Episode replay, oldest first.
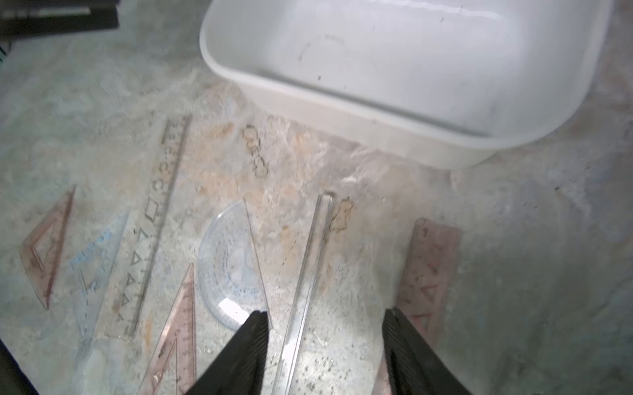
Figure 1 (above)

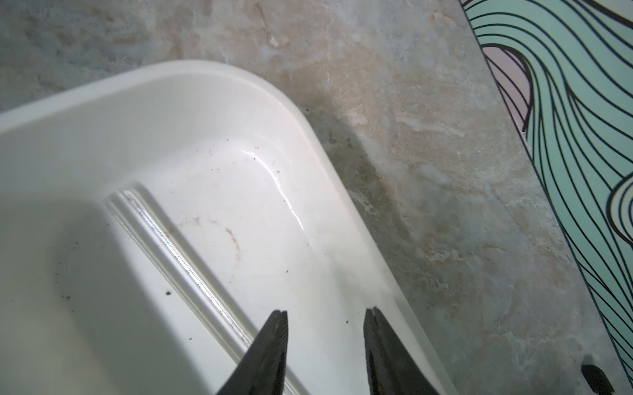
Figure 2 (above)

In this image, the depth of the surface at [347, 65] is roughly 184 mm.
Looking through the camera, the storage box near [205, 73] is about 105 mm away.
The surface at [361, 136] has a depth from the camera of 184 mm.
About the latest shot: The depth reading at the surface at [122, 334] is 124 mm.
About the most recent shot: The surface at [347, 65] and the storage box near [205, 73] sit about 119 mm from each other.
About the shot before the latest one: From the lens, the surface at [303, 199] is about 191 mm away.
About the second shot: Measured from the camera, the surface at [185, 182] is 137 mm away.
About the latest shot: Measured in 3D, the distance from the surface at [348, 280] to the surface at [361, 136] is 106 mm.
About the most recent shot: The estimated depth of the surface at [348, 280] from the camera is 150 mm.
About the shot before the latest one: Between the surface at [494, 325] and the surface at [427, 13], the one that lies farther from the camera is the surface at [427, 13].
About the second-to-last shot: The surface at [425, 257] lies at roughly 164 mm from the camera.
